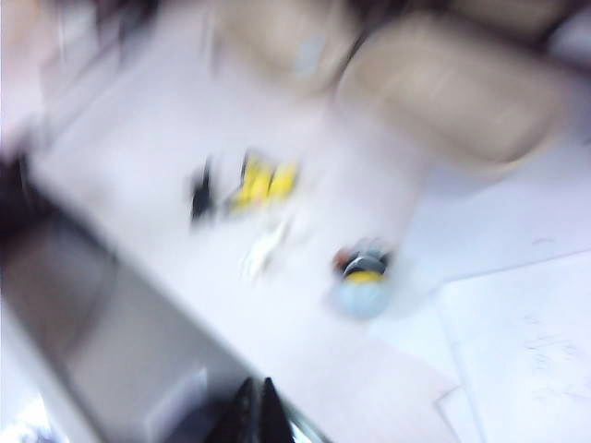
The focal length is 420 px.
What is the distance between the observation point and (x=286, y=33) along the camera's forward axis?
0.529 m

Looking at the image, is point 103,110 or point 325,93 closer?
point 325,93

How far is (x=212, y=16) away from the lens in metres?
0.542

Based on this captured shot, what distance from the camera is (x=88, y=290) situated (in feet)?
1.350

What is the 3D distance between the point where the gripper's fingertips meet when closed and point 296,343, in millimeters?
245

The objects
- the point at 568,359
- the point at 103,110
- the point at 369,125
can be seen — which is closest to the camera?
the point at 568,359

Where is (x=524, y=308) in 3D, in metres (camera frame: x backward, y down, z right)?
(-0.304, 0.064, 0.161)

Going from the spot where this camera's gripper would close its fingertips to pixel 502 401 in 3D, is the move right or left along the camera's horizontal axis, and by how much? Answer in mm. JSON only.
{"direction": "right", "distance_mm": 143}

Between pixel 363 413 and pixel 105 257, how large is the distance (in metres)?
0.292

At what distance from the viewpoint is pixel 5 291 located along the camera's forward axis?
0.432 m

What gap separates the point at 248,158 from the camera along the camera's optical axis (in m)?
0.445

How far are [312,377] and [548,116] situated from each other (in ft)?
0.914

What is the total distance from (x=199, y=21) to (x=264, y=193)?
1.171ft

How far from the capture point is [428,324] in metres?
0.315

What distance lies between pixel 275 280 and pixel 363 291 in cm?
8.9

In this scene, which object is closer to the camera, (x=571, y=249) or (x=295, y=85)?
(x=571, y=249)

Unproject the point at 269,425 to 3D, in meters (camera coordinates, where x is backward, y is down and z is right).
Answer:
(-0.080, 0.039, -0.006)

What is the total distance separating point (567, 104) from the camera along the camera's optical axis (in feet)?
1.066

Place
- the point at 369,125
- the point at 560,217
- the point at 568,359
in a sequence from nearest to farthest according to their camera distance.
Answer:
the point at 568,359
the point at 560,217
the point at 369,125

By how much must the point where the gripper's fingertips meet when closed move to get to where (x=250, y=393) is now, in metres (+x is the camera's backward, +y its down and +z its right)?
(0.007, -0.001, -0.002)

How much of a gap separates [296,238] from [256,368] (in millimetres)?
116

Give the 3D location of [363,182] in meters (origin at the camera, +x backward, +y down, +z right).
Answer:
(-0.394, -0.036, 0.059)

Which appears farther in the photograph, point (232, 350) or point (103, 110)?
point (103, 110)

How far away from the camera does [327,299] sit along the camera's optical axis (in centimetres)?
34.5

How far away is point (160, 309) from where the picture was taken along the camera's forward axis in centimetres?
38.2

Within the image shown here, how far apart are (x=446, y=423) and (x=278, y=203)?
22.9 cm

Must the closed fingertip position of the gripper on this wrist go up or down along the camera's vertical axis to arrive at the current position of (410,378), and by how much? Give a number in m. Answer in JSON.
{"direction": "down", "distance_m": 0.076}
